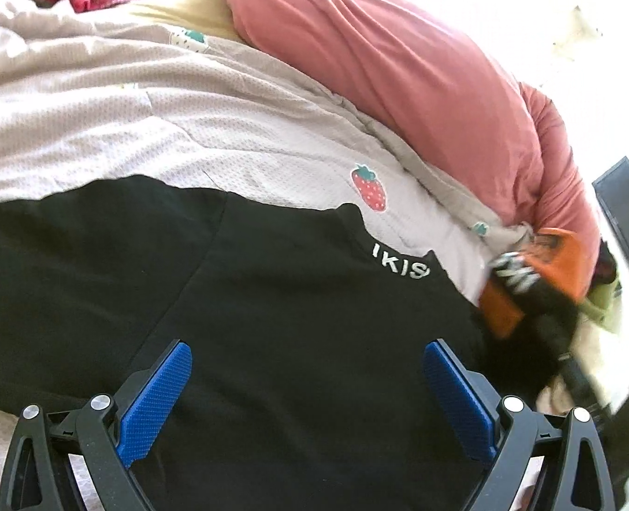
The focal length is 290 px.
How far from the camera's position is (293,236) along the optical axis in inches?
8.92

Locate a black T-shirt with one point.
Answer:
[260,350]

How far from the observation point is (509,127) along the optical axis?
375mm

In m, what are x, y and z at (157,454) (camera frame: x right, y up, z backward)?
(-0.074, -0.094, -0.096)

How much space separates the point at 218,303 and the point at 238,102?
0.228 metres

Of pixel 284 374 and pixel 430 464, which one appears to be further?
pixel 430 464

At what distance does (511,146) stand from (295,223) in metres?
0.435

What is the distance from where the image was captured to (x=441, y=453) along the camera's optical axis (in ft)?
0.664

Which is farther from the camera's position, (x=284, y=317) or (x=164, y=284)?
(x=284, y=317)

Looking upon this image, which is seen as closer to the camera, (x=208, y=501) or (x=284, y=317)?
(x=208, y=501)

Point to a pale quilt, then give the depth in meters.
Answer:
(121, 122), 0.187 meters

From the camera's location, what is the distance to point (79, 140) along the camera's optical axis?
157 mm

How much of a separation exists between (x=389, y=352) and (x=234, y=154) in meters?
0.223

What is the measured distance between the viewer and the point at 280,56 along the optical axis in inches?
14.56

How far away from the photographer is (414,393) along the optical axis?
0.716ft

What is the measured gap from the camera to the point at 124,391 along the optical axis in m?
0.070

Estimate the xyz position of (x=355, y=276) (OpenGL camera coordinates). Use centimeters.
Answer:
(3.6, -1.8, -24.9)

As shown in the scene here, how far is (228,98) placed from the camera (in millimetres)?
266

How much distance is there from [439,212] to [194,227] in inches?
15.33
